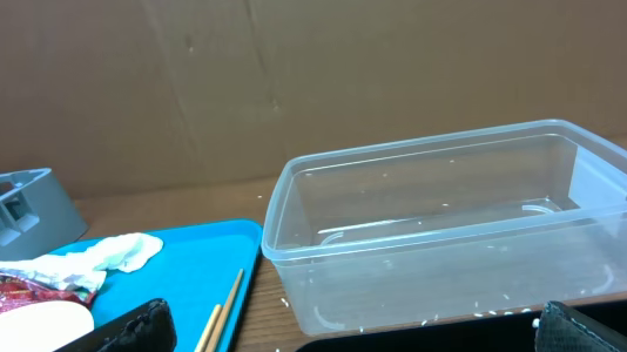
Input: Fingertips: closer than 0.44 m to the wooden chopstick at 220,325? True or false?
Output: True
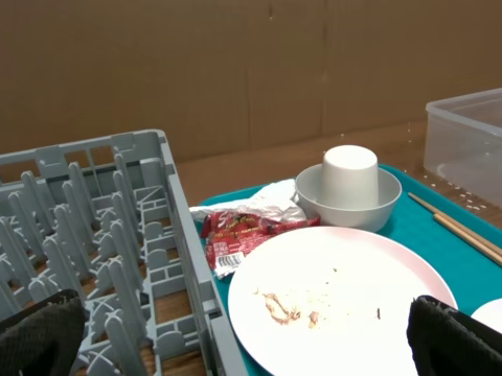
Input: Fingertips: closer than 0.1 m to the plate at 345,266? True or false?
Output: False
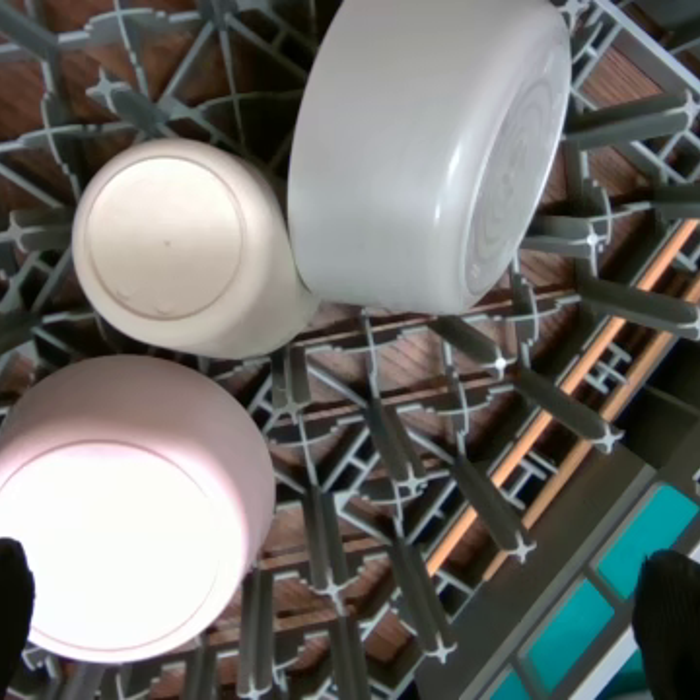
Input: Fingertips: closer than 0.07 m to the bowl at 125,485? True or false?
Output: False
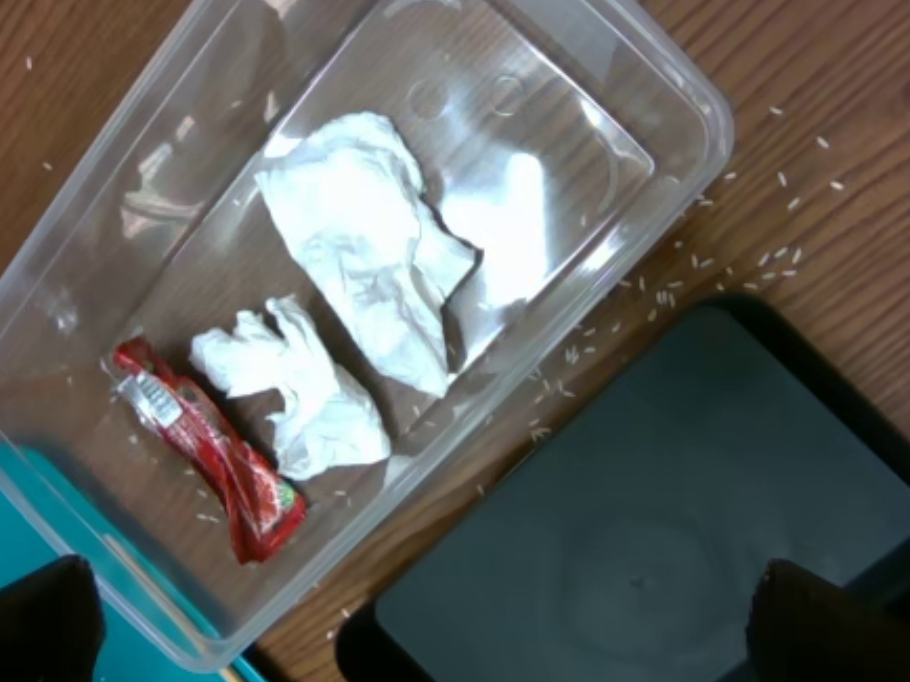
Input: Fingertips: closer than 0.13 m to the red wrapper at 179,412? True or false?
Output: False
